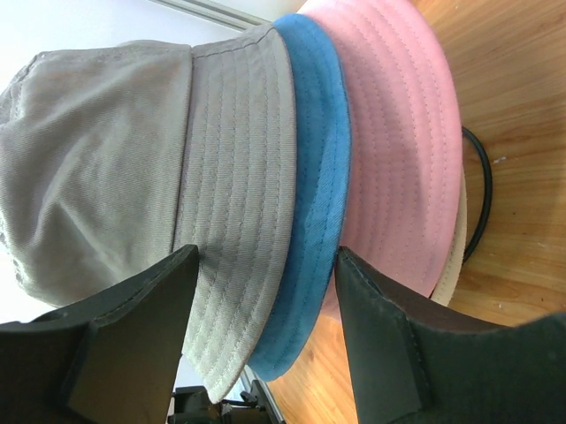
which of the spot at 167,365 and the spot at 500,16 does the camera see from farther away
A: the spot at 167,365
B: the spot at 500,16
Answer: B
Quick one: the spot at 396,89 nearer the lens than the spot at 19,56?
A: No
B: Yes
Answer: B
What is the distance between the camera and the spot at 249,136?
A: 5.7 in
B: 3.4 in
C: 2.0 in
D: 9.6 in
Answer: A
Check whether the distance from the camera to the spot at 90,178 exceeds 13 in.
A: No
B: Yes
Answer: A
